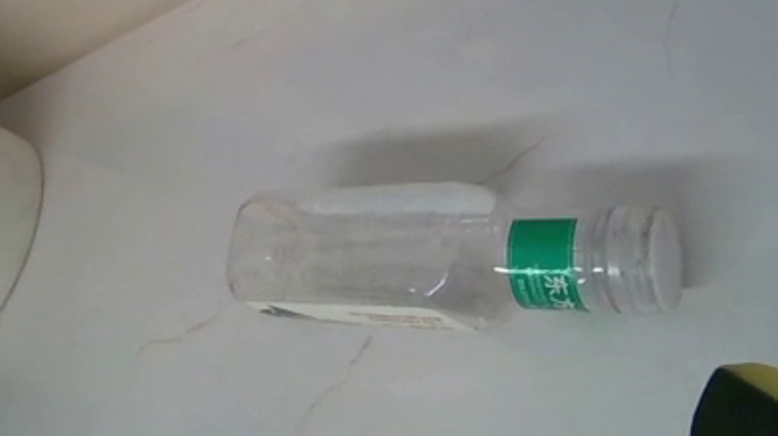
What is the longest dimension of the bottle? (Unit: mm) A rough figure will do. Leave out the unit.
205
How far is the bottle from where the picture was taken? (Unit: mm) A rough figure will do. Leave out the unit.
350
